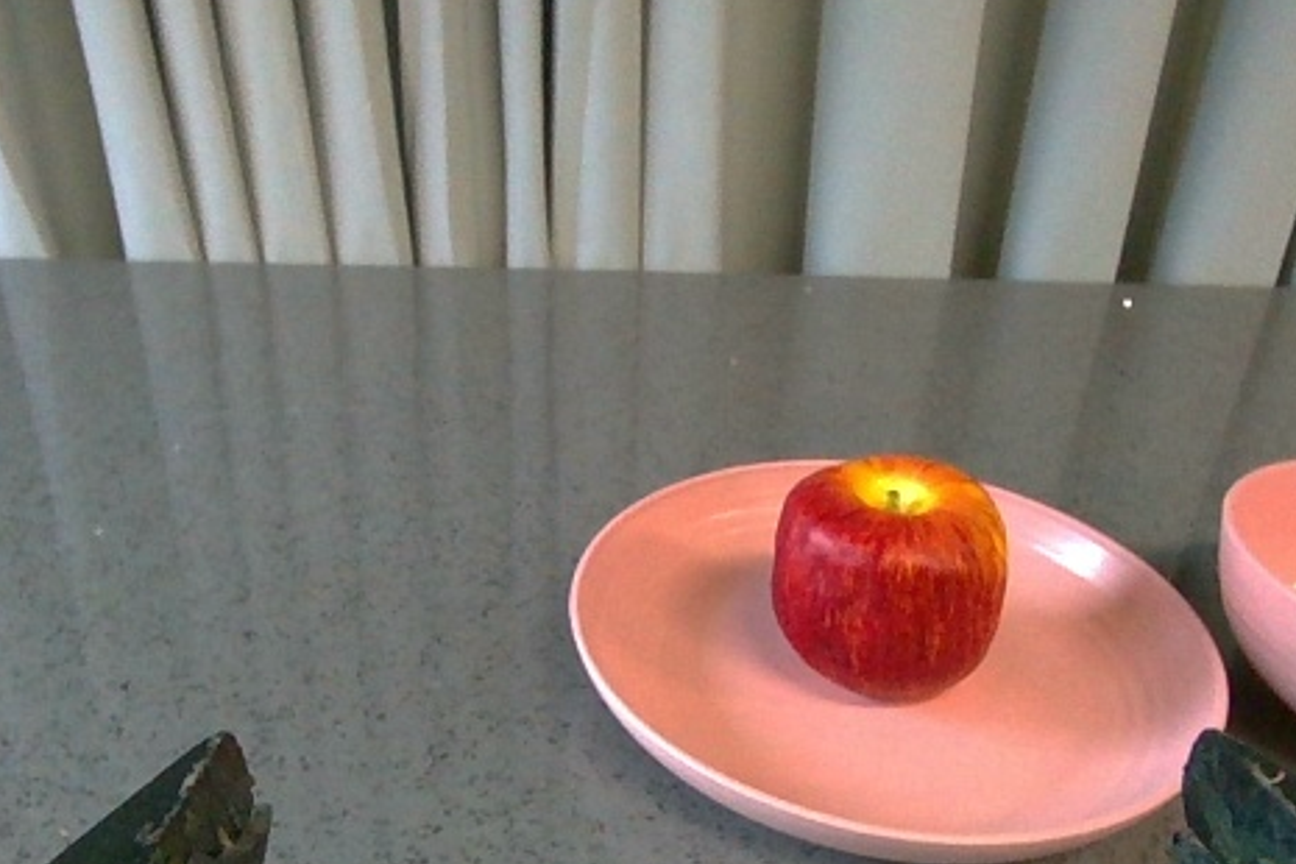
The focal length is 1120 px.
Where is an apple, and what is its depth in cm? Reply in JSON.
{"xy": [893, 542], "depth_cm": 30.4}
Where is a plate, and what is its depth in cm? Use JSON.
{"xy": [1060, 742], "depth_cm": 32.4}
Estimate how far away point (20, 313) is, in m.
0.64
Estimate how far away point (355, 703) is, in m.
0.34
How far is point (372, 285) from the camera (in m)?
0.69
